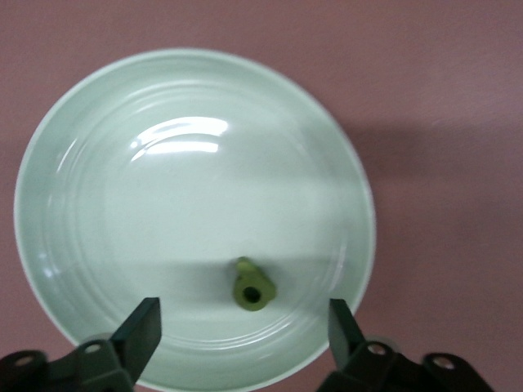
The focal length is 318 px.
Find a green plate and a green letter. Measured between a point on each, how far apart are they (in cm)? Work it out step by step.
Green plate: pixel (98, 163), depth ≈ 18.8 cm
Green letter: pixel (251, 287), depth ≈ 19.9 cm
Difference in the image plane ≈ 11.9 cm
Depth difference = 19.9 − 18.8 = 1.1 cm
Straight-line distance = √(difference in the image plane² + depth difference²) = √(11.9² + 1.1²) = 12.0 cm
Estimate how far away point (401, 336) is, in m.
0.210
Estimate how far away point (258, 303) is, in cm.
19.7
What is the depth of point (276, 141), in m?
0.181
